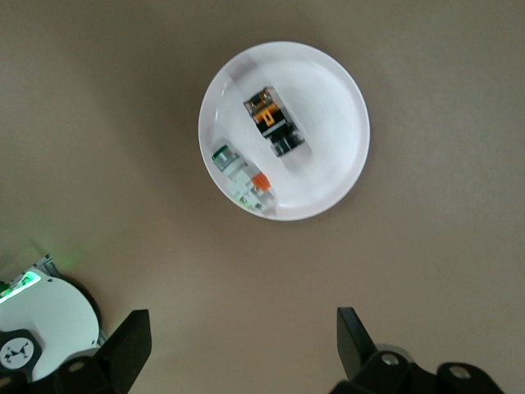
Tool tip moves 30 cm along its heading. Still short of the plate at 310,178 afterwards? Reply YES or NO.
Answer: NO
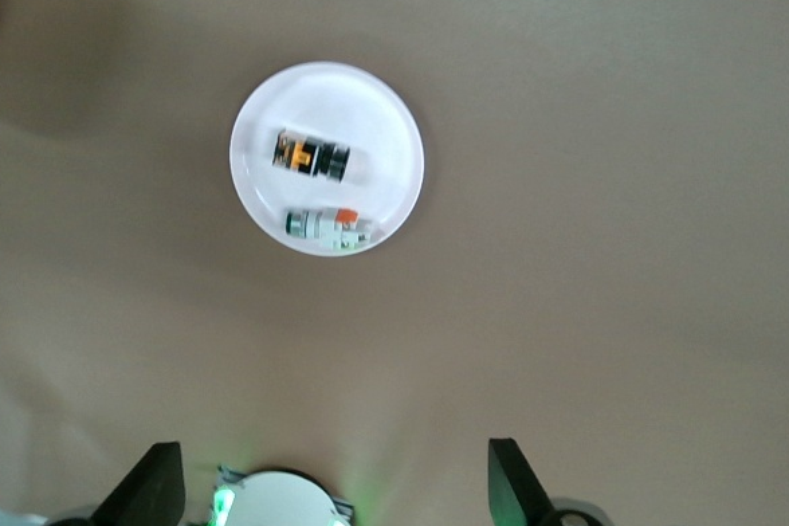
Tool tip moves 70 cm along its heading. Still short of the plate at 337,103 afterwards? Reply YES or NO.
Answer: NO
